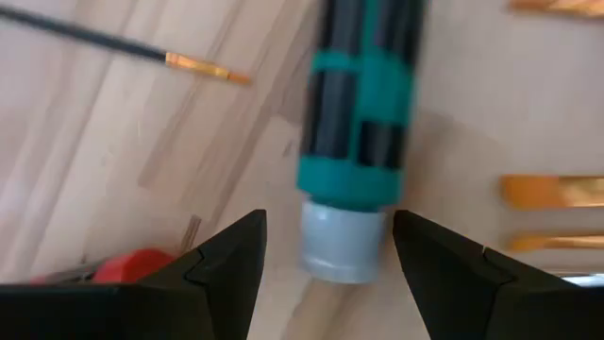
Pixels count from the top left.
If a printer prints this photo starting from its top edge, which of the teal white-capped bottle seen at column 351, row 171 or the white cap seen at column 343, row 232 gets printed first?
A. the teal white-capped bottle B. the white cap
A
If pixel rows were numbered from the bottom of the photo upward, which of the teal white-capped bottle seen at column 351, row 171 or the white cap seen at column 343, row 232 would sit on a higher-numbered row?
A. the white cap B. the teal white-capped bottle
B
